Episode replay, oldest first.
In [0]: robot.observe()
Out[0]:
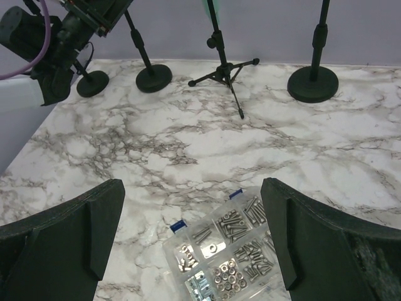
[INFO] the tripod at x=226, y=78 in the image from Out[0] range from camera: 59.9 centimeters
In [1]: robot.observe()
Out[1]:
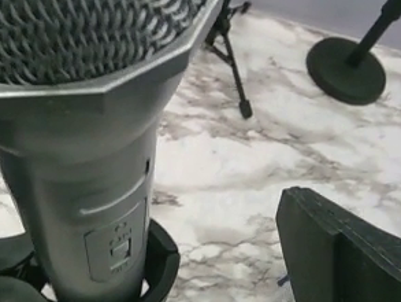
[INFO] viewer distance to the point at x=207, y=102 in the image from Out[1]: 65.1 centimeters
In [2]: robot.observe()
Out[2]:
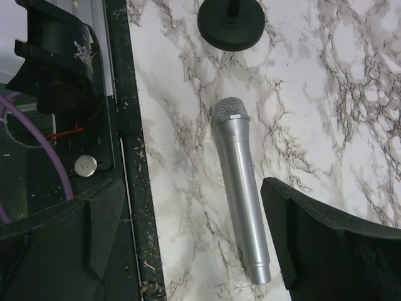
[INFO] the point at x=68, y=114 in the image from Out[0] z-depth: 75.0 centimeters
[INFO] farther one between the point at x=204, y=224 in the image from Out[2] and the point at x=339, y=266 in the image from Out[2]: the point at x=204, y=224 in the image from Out[2]
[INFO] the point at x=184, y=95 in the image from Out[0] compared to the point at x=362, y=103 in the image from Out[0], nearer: the point at x=362, y=103 in the image from Out[0]
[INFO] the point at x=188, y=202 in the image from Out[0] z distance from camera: 49.7 centimeters
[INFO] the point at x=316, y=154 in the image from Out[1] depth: 65.4 centimeters
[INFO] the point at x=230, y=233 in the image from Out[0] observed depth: 44.0 centimeters
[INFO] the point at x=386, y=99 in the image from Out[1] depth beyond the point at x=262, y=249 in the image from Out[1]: 17.7 centimeters
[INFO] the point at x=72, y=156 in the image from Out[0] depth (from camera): 64.8 centimeters
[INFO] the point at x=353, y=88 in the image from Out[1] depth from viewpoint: 71.4 centimeters
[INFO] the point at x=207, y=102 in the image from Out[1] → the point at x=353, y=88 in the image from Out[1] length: 20.1 centimeters
